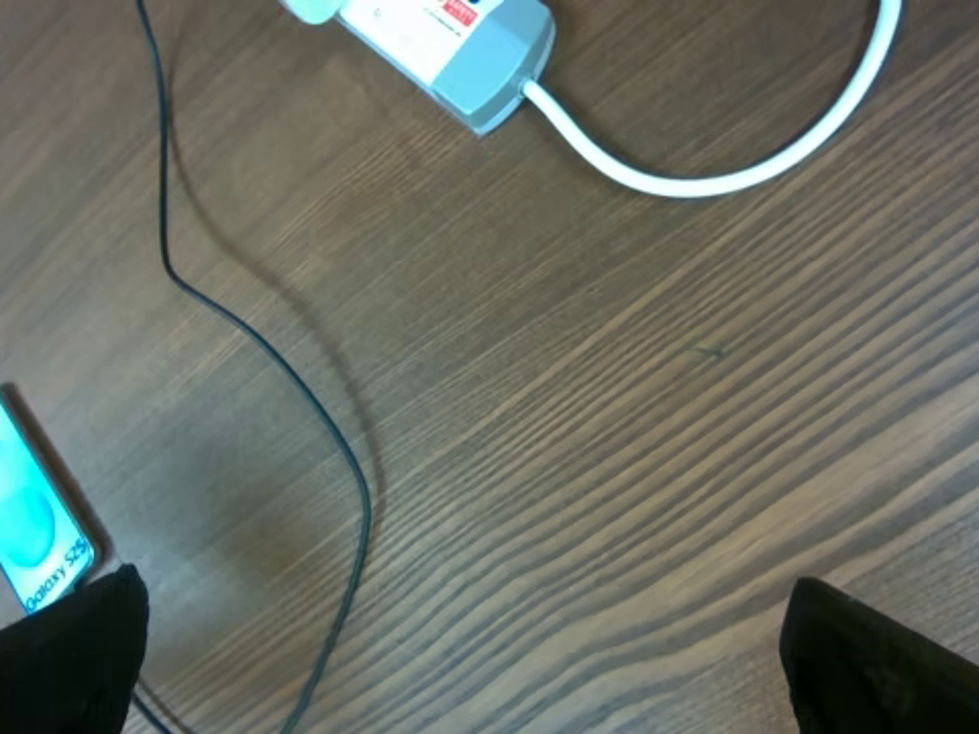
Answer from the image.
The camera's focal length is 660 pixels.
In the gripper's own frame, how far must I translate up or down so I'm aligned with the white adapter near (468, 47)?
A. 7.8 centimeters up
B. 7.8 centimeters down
A. 7.8 centimeters up
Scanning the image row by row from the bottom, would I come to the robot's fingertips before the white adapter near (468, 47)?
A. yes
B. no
A. yes
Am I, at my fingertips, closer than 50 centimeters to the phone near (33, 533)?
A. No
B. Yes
B. Yes
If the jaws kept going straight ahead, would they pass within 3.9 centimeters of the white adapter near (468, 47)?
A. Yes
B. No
B. No
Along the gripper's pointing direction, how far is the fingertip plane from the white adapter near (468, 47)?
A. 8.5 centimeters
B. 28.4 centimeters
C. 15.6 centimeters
B. 28.4 centimeters
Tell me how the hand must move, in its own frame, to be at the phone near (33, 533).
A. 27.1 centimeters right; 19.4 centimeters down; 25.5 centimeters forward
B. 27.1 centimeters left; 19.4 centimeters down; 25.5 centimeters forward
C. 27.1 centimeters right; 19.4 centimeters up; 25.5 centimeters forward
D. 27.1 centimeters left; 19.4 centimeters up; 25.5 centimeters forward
B. 27.1 centimeters left; 19.4 centimeters down; 25.5 centimeters forward
